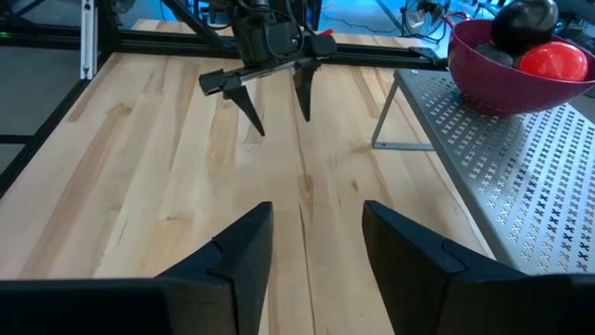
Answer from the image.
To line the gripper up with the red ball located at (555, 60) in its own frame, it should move 23.9 cm to the right and 5.2 cm up.
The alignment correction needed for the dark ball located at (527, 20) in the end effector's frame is 23.3 cm to the right and 9.0 cm up.
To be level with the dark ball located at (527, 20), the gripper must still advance 25.2 cm.
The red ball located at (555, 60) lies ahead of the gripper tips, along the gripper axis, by 20.9 cm.
